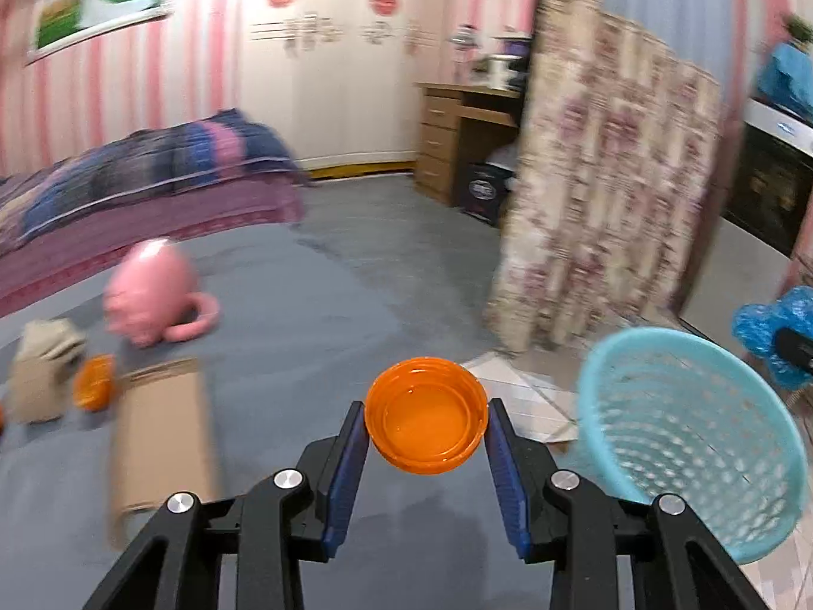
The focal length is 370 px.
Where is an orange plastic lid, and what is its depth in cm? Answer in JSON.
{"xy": [425, 412], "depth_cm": 11.6}
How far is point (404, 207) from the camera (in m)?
2.061
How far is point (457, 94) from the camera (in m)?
1.745
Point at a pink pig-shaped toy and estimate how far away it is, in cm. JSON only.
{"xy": [151, 293], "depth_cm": 23.6}
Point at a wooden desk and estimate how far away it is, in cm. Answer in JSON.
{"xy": [455, 138], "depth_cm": 188.2}
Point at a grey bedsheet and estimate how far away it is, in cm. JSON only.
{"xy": [282, 311], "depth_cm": 30.4}
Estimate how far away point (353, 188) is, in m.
2.318
